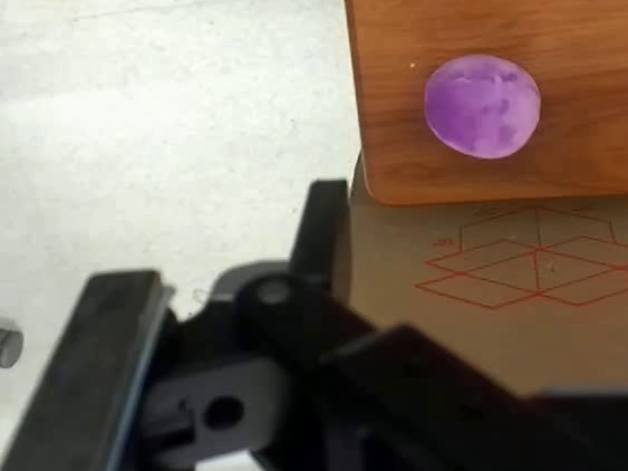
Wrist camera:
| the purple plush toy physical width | 6.6 cm. |
